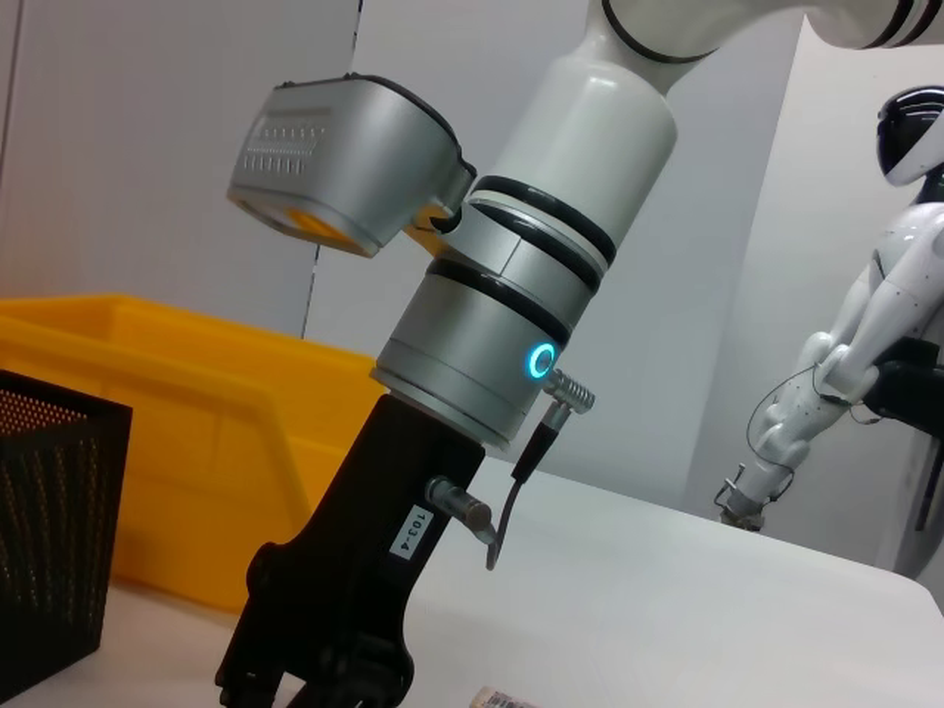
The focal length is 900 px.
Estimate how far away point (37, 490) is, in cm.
33.6
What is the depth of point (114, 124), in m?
0.59
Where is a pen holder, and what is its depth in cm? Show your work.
Pixel: (52, 533)
Edges: (65, 388), (65, 667)
Span in pixels = 667 - 388 = 279 px
Actual span ≈ 11.6 cm
Distance = focal length * actual span / span in pixels = 900 * 11.6 / 279 = 37.4 cm
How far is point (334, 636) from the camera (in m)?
0.30
